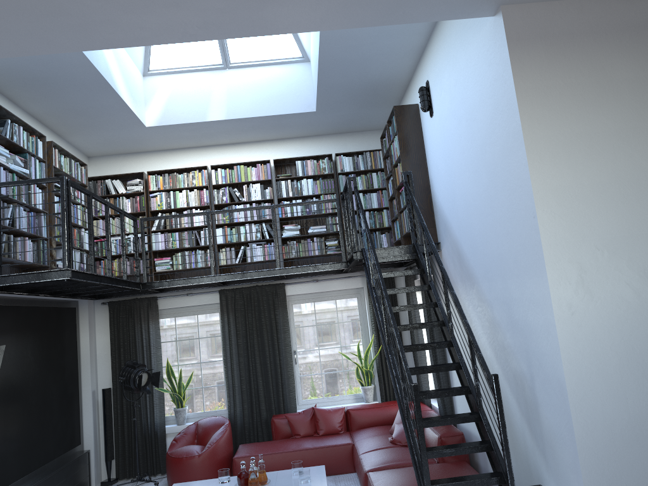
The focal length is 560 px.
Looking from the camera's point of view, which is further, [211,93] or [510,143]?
[211,93]

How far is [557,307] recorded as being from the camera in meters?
3.50

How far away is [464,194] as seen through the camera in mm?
5084

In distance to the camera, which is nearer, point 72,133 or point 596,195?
point 596,195

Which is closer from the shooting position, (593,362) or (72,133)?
(593,362)

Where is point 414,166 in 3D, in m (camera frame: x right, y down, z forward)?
(1.02, -0.61, 6.33)

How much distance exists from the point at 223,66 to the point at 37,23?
4.10m

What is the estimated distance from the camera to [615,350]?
347cm

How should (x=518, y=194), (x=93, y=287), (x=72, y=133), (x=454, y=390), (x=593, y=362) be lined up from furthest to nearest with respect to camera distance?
(x=72, y=133) → (x=93, y=287) → (x=454, y=390) → (x=518, y=194) → (x=593, y=362)

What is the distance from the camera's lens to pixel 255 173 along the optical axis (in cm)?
805

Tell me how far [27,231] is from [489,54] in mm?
4658

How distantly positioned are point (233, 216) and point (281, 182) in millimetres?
847

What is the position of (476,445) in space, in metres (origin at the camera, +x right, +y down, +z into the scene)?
(1.10, 1.64, 4.07)

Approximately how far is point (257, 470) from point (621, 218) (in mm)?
4288

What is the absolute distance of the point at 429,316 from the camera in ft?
21.2

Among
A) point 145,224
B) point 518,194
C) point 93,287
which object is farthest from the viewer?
point 145,224

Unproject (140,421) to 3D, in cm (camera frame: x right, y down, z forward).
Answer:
(-249, 271, 758)

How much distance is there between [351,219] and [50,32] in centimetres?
357

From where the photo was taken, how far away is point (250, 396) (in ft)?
25.3

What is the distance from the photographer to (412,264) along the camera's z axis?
7.73 m

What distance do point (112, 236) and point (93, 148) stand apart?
1287 mm

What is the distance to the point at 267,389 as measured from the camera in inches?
303

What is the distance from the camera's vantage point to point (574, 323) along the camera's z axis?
3491mm
